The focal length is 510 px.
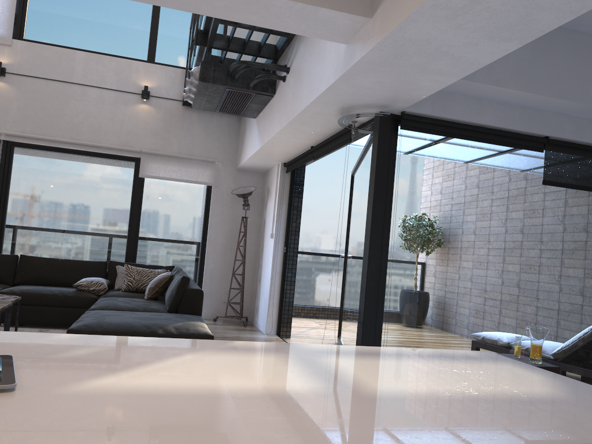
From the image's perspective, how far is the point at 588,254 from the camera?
4189 mm

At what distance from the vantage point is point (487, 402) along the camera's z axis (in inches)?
42.2

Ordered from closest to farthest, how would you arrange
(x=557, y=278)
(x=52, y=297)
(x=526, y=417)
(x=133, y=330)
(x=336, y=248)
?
(x=526, y=417)
(x=133, y=330)
(x=557, y=278)
(x=52, y=297)
(x=336, y=248)

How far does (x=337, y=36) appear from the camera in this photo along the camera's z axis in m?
2.89

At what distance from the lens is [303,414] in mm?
878

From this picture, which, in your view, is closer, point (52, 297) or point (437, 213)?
point (437, 213)

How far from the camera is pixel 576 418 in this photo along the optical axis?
3.30ft

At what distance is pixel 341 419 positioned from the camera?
0.87 meters

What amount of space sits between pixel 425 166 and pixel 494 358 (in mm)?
2381

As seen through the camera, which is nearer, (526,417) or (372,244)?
(526,417)

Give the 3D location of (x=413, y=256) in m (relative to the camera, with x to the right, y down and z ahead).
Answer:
(0.87, 0.19, 3.77)

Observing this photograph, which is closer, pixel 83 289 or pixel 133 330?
pixel 133 330

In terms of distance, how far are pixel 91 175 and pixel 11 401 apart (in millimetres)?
6248

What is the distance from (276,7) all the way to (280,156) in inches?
125

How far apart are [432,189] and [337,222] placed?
40.6 m

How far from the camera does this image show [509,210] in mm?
3996

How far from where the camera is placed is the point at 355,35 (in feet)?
9.34

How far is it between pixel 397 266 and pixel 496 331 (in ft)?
3.21

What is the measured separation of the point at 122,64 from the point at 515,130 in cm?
499

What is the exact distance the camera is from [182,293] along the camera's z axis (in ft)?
15.2

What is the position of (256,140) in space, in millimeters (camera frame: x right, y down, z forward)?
(-435, -979, 5633)

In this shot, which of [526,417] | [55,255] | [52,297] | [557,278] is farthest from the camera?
[55,255]

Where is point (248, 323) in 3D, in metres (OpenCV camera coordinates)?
(-0.64, 1.25, 6.84)
